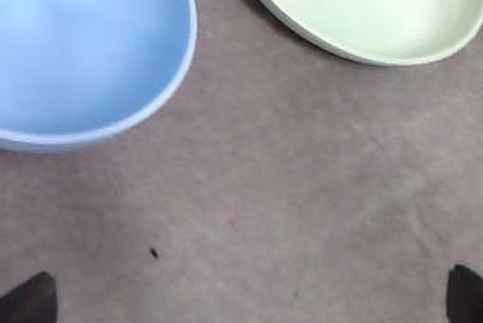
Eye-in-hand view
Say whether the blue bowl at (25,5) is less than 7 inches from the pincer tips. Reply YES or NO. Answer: NO
